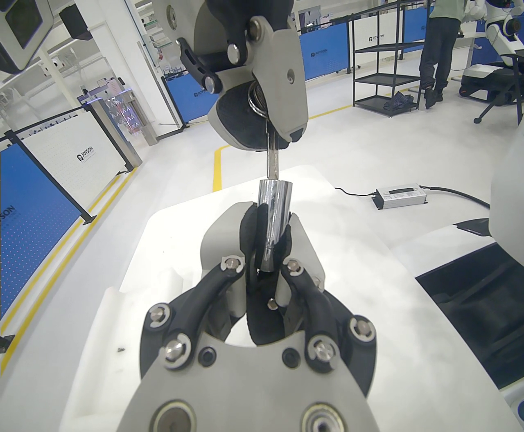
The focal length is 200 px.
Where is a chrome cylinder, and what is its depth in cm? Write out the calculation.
Position in the image: (273, 192)
Edges: (267, 272), (276, 180)
Size in the image = √((276 - 267)² + (272 - 180)²) = 92 px
Actual size ≈ 5.5 cm
Distance = focal length · actual size / size in the image = 200 · 5.5 / 92 = 12.0 cm
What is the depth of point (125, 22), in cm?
323.7
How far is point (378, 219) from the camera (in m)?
1.196
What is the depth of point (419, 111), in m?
2.139
